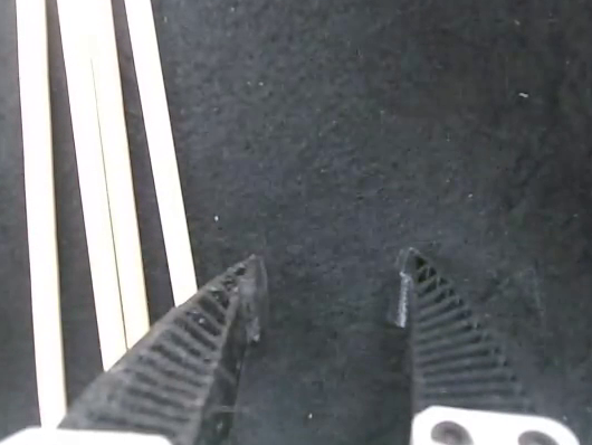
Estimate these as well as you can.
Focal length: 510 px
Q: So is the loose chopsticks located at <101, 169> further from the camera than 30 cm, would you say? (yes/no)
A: no
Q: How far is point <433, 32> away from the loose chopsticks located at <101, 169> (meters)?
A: They're about 0.094 m apart.
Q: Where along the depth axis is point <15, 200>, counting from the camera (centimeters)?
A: Around 13.3 cm.
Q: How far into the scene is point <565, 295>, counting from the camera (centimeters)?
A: Maybe 14.0 cm.
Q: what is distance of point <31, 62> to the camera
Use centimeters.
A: It's 12.7 cm away.
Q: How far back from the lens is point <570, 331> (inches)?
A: Somewhere near 5.6 in.
